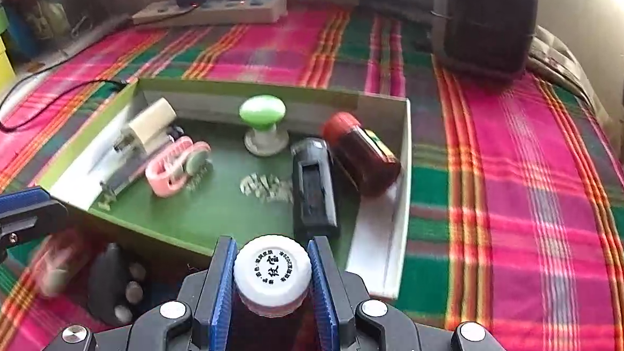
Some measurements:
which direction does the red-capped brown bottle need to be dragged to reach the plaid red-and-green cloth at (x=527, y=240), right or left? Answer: right
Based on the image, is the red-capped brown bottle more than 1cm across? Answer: yes
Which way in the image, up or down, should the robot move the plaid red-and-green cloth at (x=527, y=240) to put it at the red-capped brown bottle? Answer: up
